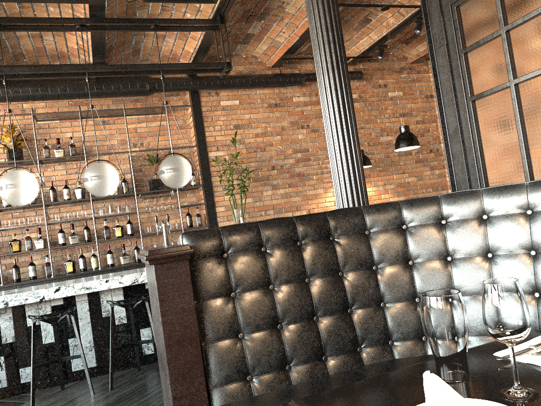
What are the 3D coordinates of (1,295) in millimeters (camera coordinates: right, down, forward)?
(-2305, 794, 4012)

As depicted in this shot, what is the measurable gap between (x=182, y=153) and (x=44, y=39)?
7.52 feet

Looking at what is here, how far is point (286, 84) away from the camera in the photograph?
6.90 meters

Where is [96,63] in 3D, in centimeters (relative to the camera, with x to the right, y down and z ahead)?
(-219, -176, 591)

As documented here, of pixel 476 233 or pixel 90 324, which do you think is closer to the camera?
pixel 476 233

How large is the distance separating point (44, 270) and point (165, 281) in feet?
16.7

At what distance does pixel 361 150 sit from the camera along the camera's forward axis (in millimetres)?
6884

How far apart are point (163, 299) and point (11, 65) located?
502 cm

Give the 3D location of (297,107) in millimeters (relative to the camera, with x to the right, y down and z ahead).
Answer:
(408, -1459, 7170)

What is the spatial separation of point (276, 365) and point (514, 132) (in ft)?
6.10

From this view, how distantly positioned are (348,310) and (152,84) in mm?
4910

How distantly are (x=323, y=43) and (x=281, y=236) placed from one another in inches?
53.1

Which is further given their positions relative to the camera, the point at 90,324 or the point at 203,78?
the point at 203,78

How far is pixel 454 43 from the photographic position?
9.72 ft

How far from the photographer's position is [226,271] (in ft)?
6.68

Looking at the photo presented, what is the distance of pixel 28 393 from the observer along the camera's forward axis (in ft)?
13.6

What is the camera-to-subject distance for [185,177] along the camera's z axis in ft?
15.7

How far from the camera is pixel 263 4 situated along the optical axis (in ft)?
17.8

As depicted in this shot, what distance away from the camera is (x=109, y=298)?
443cm

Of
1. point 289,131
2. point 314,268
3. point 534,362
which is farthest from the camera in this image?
point 289,131

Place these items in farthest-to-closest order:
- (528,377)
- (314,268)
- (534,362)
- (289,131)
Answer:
1. (289,131)
2. (314,268)
3. (534,362)
4. (528,377)

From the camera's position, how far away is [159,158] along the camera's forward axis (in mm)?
6562

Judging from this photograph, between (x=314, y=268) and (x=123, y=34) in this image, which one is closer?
(x=314, y=268)
